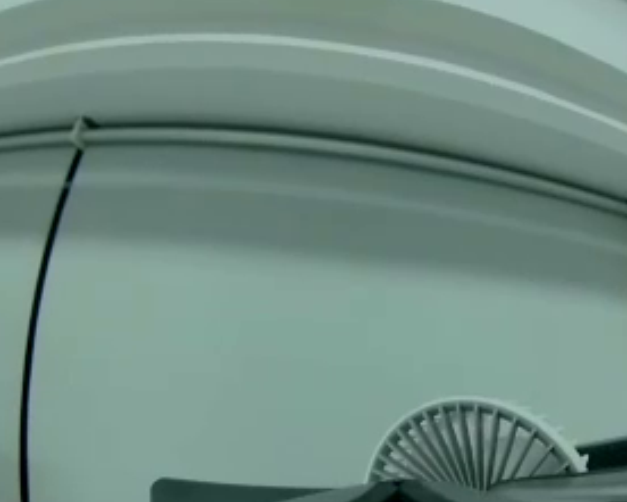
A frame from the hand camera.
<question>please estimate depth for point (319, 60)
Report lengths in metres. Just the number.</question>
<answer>0.782</answer>
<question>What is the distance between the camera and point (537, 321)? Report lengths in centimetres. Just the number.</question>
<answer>76.6</answer>
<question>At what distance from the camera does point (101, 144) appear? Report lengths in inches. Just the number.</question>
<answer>38.0</answer>
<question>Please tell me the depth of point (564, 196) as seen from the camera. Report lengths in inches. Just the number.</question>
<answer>35.1</answer>
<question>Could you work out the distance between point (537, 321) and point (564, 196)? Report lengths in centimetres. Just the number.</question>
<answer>42.9</answer>
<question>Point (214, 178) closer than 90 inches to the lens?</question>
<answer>Yes</answer>
